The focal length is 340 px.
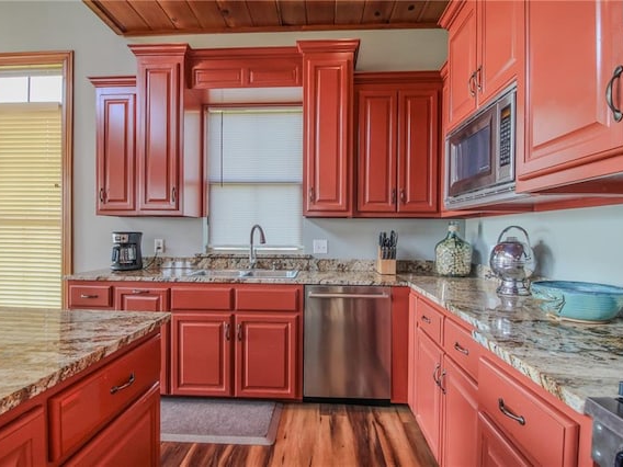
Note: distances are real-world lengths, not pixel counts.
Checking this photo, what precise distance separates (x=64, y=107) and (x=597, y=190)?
379 centimetres

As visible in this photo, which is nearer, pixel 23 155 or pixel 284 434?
pixel 284 434

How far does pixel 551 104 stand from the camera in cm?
113

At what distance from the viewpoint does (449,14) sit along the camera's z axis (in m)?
2.02

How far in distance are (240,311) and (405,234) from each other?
4.94 ft

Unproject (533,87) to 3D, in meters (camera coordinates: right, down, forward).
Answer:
(0.80, -0.53, 1.23)

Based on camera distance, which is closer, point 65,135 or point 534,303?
point 534,303

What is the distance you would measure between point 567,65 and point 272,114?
2280 mm

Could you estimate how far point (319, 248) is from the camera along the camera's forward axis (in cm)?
290

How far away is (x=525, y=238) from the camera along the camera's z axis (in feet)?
6.29

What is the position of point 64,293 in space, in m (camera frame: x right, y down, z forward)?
(-2.15, 0.52, 2.86)

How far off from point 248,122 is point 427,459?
2.76m

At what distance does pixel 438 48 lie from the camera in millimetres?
2887

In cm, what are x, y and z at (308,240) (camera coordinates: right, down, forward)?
(-3, 6, 291)

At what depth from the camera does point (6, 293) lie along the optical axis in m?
3.04

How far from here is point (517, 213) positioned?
6.77 feet

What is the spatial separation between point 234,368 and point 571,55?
7.70 feet

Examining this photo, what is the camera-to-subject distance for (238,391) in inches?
90.5

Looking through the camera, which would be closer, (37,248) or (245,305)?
(245,305)

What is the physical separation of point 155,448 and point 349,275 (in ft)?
5.39

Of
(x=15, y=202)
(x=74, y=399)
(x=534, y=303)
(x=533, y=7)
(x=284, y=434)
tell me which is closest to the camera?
(x=74, y=399)

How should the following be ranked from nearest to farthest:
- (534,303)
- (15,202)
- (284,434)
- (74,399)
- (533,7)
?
(74,399), (533,7), (534,303), (284,434), (15,202)

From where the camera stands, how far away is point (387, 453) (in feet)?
6.19
